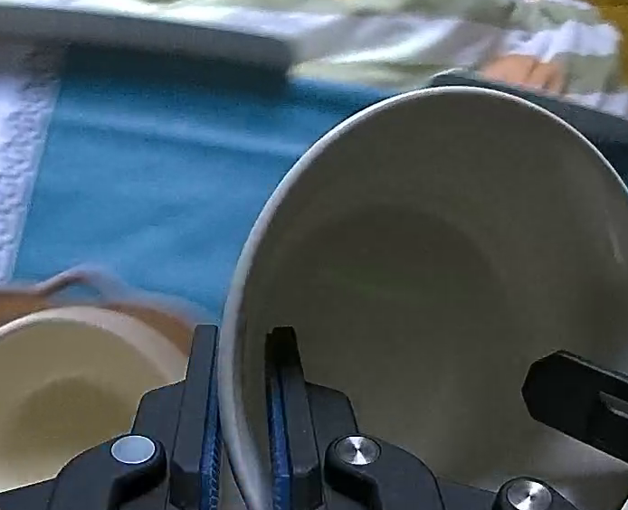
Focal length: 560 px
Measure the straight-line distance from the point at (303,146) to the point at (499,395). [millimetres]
258 millimetres.

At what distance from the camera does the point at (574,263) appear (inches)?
5.6 inches.

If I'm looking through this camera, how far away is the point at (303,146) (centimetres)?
37.6 centimetres.

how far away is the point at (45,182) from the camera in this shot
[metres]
0.312 metres.

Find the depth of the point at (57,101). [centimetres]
33.6 centimetres.

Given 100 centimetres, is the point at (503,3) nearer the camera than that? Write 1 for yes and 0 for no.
1

